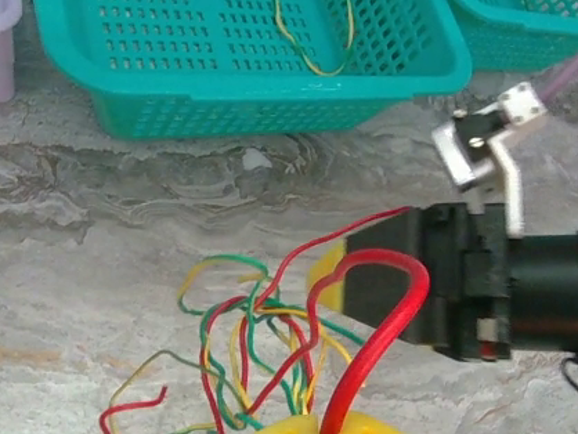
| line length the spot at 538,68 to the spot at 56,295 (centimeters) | 49.3 |
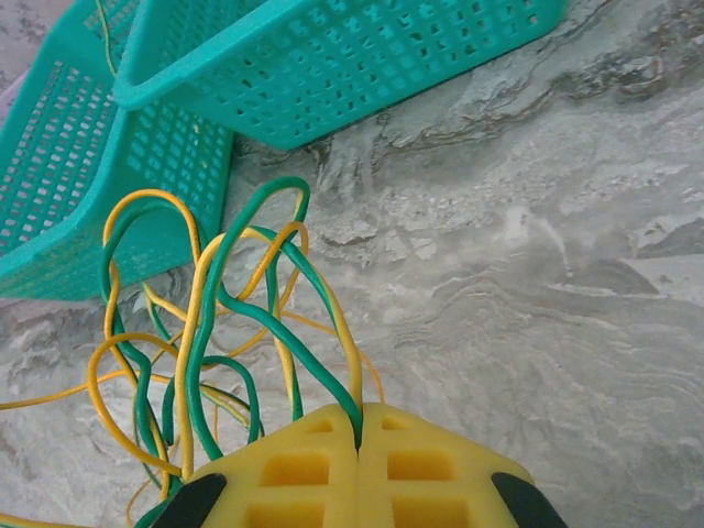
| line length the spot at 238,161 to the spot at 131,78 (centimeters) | 12.4 |
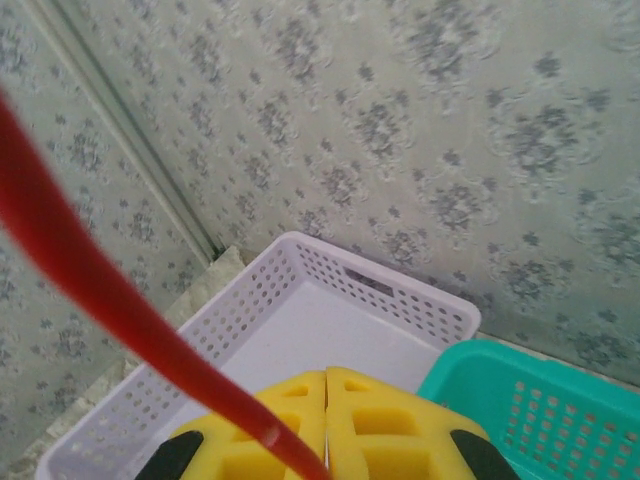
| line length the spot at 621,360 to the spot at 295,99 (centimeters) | 34.9 |
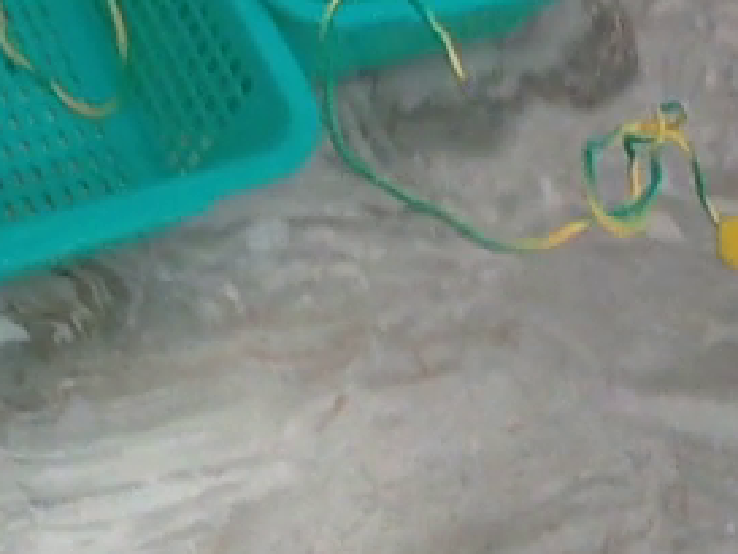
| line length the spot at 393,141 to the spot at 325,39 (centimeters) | 11.0 |
